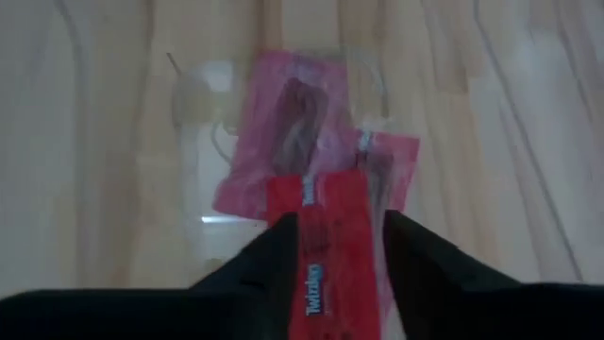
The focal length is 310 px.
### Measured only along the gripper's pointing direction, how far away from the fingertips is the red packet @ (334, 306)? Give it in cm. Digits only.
3.0

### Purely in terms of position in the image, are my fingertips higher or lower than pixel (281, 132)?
lower

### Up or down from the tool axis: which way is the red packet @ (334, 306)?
down

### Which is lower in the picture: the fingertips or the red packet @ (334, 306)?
the red packet @ (334, 306)

